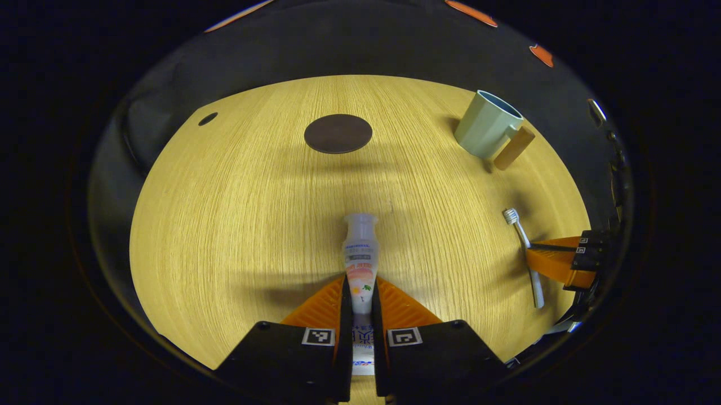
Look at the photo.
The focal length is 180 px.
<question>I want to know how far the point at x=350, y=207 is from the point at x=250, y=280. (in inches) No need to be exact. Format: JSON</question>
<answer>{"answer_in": 5}</answer>
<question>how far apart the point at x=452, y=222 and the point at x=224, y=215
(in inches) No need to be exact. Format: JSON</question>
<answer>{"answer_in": 10}</answer>
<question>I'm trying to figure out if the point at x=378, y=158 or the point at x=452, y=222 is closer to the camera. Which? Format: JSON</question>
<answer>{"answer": "point at x=452, y=222"}</answer>
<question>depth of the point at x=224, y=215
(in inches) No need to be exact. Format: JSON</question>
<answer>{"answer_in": 6}</answer>
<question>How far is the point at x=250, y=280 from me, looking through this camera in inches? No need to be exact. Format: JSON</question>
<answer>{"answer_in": 5}</answer>
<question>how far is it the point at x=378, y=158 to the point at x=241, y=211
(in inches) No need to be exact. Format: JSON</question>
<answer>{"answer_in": 7}</answer>
